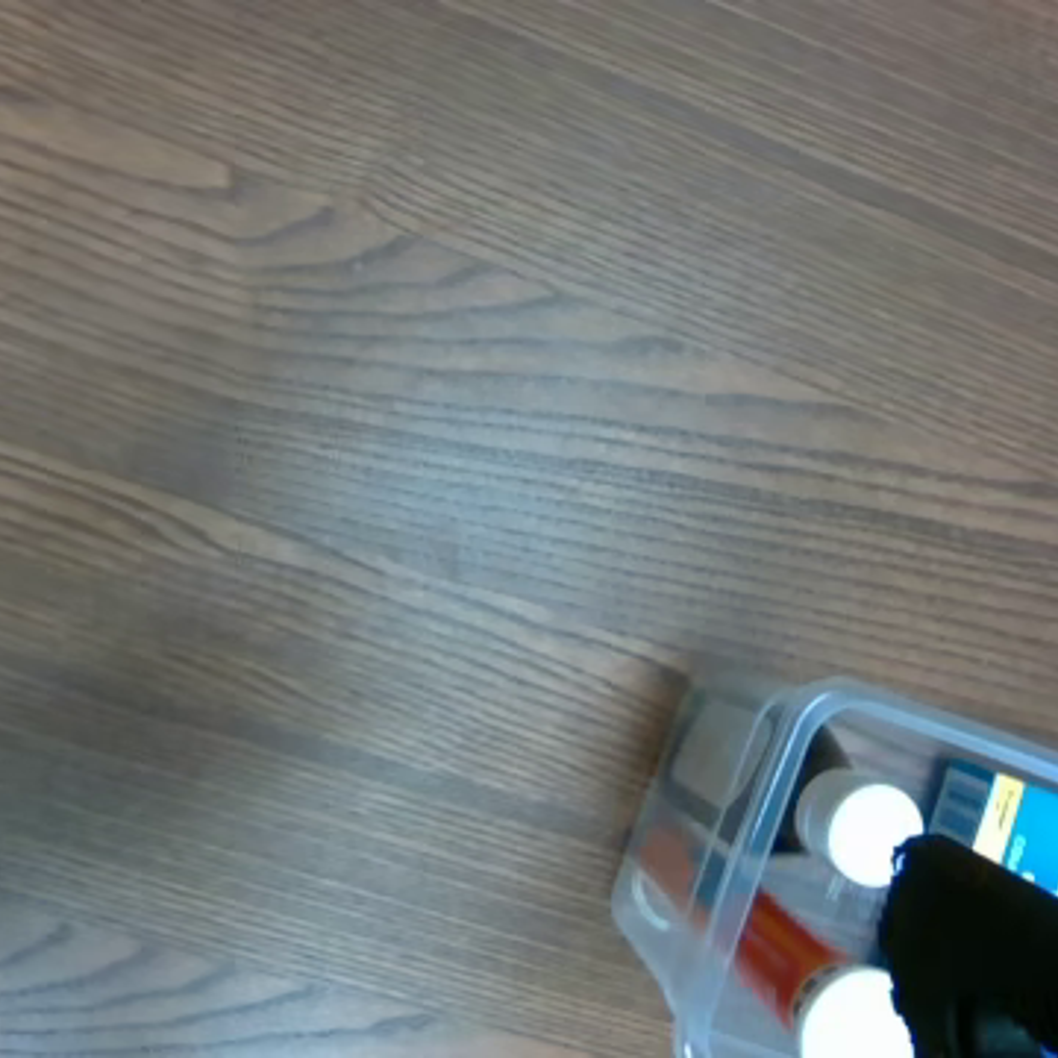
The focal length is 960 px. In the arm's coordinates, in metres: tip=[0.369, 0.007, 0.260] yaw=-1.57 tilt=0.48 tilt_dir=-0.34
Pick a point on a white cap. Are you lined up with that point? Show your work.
White cap: at (856, 812)
Going straight down, the gripper lands at: (301, 620)
Offset right in the picture ≈ 0.152 m
Offset up in the picture ≈ -0.045 m
Picture right, in the arm's axes = (cos(yaw), sin(yaw)) = (cos(-1.57), sin(-1.57)) = (0.001, -1.000)
Picture up, in the arm's axes = (-sin(yaw), cos(yaw)) = (1.000, 0.001)
Move = offset right * picture right + offset up * picture up = 0.152 * (0.001, -1.000) + (-0.045) * (1.000, 0.001) = (-0.045, -0.152) m
Target = tip + move = (0.369, 0.007) + (-0.045, -0.152) = (0.324, -0.145) m
Length of the move = sqrt((-0.045)^2 + (-0.152)^2) = 0.159 m
Lined up (within 0.02 m)? 0.159 >= 0.02, so no
